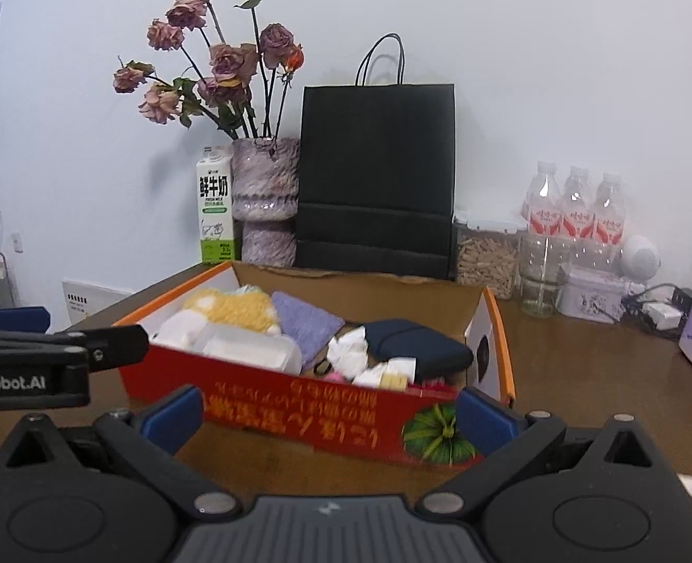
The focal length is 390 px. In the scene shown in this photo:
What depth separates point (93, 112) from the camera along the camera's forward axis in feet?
2.884

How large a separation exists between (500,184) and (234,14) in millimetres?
659

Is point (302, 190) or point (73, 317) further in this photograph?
point (73, 317)

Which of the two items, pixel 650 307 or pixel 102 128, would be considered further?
pixel 102 128

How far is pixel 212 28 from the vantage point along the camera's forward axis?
0.701m

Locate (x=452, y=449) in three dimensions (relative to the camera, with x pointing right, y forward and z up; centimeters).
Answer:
(7.4, 24.4, -11.5)

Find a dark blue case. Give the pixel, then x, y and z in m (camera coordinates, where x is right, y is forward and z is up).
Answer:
[417,346], at (0.065, 0.348, -0.059)

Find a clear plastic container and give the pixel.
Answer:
(247, 351)

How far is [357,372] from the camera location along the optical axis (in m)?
0.336

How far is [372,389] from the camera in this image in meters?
0.241

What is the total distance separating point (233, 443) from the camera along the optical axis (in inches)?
10.91

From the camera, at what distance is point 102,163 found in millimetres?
919

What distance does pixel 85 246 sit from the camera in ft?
3.406

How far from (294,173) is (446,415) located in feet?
1.770

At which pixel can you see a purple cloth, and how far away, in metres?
[307,325], 0.447 metres

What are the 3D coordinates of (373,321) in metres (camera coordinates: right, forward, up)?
(0.034, 0.479, -0.049)

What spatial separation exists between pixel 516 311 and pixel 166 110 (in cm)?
65.3

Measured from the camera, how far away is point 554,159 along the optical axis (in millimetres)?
593

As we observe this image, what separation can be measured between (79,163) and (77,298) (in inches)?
18.52

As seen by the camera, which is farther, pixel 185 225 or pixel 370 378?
pixel 185 225
